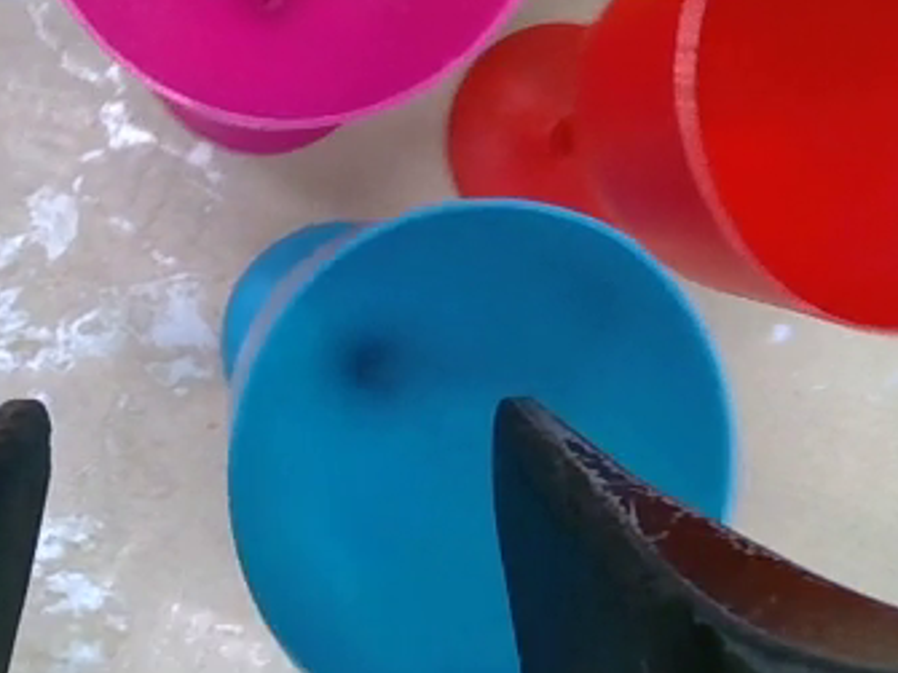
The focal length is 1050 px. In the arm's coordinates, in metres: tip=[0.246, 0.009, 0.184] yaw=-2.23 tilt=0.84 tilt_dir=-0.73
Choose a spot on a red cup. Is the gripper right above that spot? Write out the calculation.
Red cup: at (859, 105)
Going straight down, the gripper lands at: (265, 406)
Offset right in the image ≈ 0.128 m
Offset up in the image ≈ 0.056 m
Image right, in the arm's axes = (cos(yaw), sin(yaw)) = (cos(-2.23), sin(-2.23)) = (-0.612, -0.790)
Image up, in the arm's axes = (-sin(yaw), cos(yaw)) = (0.790, -0.612)
Move = offset right × image right + offset up × image up = 0.128 × (-0.612, -0.790) + 0.056 × (0.790, -0.612) = (-0.034, -0.135) m
New position = tip + move = (0.246, 0.009) + (-0.034, -0.135) = (0.212, -0.126) m
Length of the move = √((-0.034)² + (-0.135)²) = 0.139 m
Lined up (within 0.02 m)? 0.139 ≥ 0.02, so no
